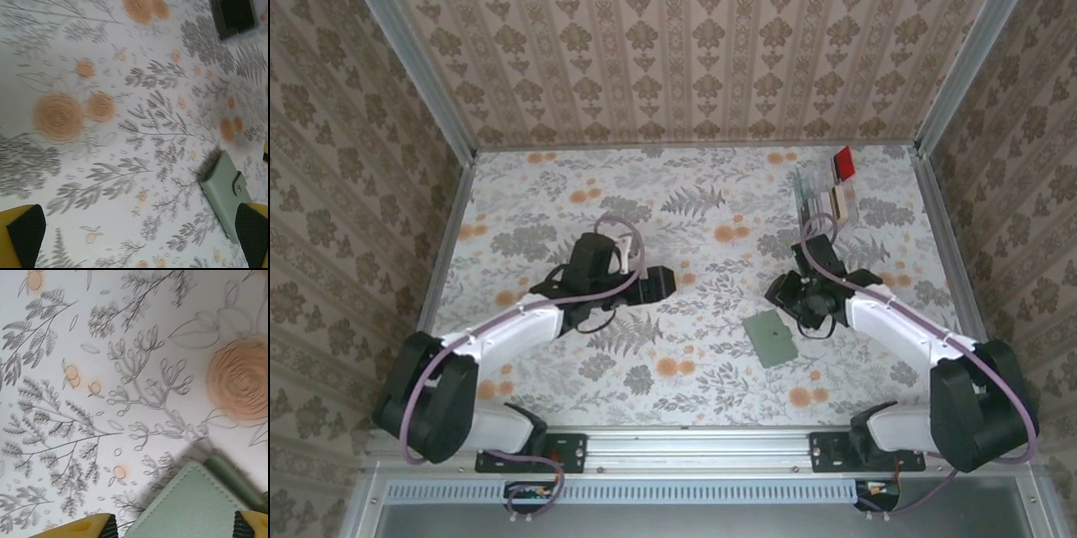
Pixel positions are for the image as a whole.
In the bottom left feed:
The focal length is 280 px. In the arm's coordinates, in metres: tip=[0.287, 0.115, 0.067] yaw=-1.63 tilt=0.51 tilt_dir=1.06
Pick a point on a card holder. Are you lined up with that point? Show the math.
Card holder: at (188, 529)
Spot straight below the gripper: (219, 470)
Offset right in the image ≈ -0.014 m
Offset up in the image ≈ -0.033 m
Image right, in the arm's axes = (cos(yaw), sin(yaw)) = (cos(-1.63), sin(-1.63)) = (-0.059, -0.998)
Image up, in the arm's axes = (-sin(yaw), cos(yaw)) = (0.998, -0.059)
Move = offset right * image right + offset up * image up = -0.014 * (-0.059, -0.998) + (-0.033) * (0.998, -0.059) = (-0.032, 0.016) m
New position = tip + move = (0.287, 0.115) + (-0.032, 0.016) = (0.255, 0.131) m
Length of the move = sqrt((-0.032)^2 + 0.016^2) = 0.036 m
Lined up (within 0.02 m)? 0.036 >= 0.02, so no
